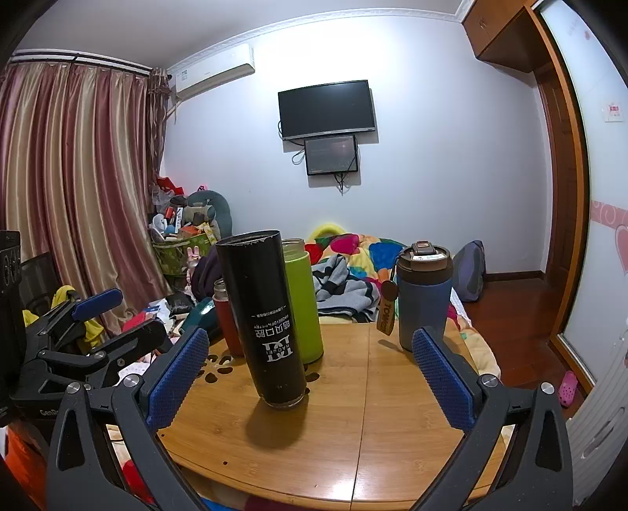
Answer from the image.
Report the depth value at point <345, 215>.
1920 millimeters

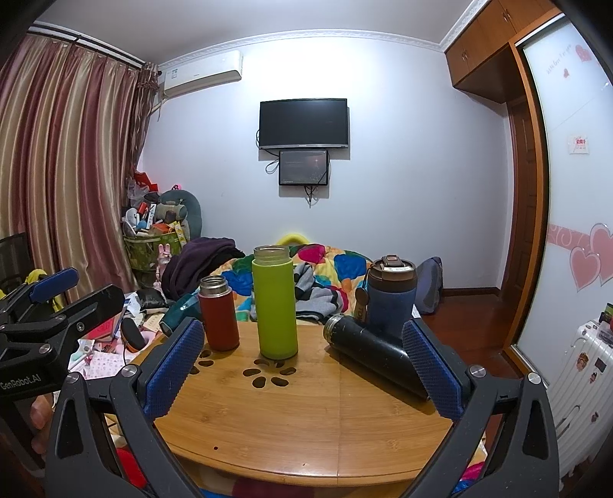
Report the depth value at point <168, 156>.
1957 millimeters

